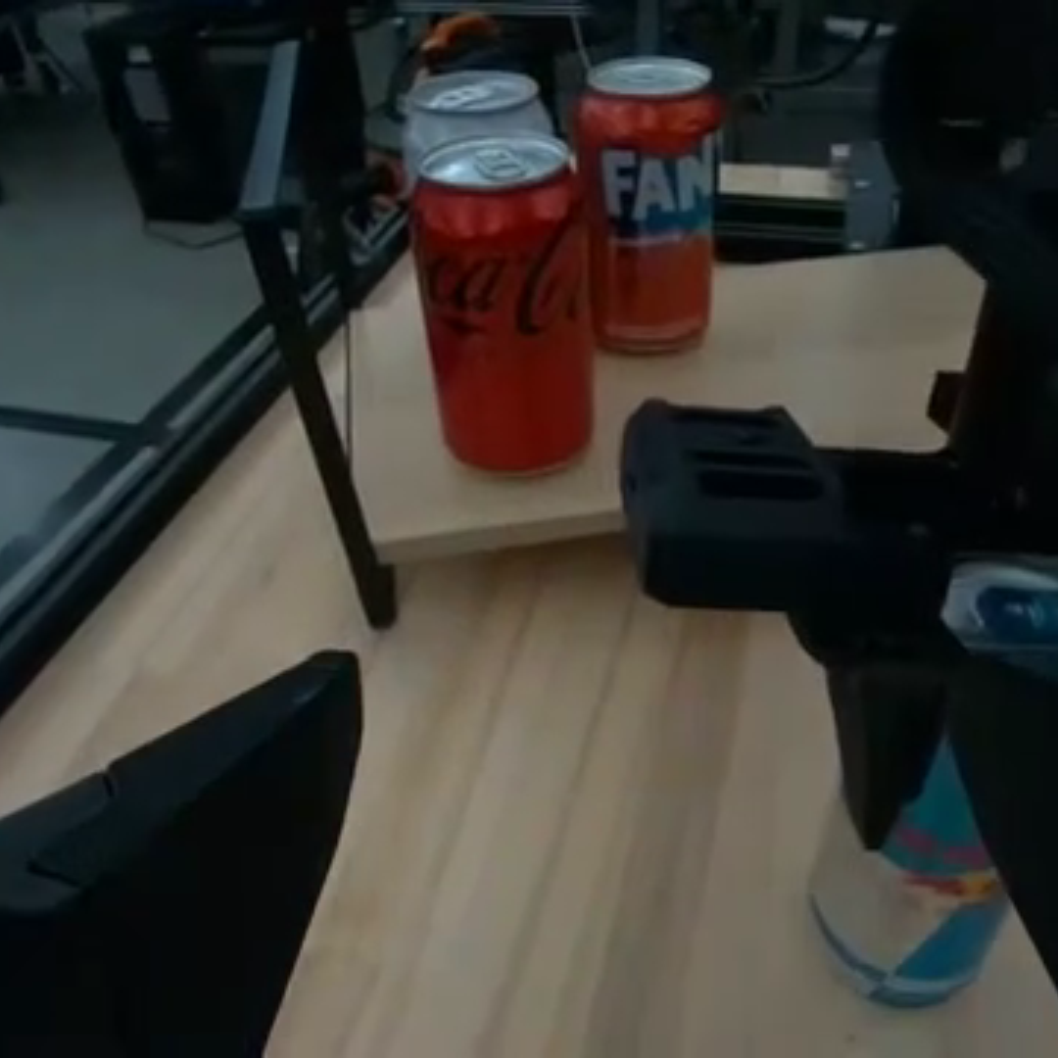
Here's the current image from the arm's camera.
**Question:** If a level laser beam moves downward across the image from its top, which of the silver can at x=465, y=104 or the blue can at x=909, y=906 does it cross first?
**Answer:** the silver can

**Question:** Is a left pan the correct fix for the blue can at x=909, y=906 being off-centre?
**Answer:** no

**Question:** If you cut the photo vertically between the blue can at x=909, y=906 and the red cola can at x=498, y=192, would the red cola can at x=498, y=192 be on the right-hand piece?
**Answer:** no

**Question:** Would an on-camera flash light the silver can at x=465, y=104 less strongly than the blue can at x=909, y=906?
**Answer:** yes

